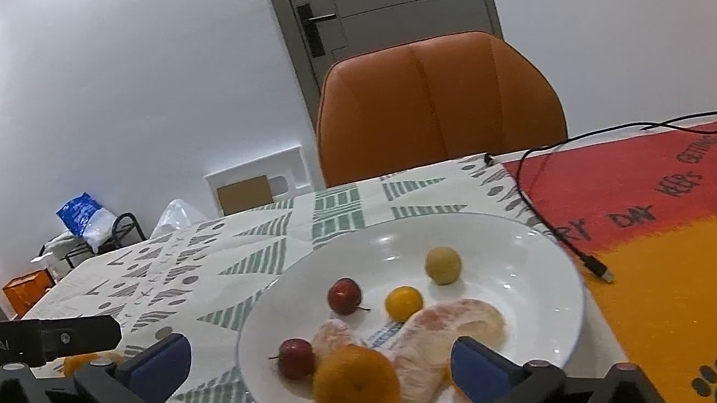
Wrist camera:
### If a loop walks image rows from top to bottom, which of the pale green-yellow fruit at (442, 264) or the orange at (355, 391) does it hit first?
the pale green-yellow fruit

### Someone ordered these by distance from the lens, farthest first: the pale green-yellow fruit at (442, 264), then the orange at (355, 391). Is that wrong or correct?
correct

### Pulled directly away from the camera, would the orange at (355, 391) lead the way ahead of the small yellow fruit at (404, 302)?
no

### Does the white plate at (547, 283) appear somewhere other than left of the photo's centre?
yes

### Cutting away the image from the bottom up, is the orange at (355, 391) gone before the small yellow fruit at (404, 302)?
yes

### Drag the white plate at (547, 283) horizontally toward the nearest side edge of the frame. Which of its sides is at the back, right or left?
left

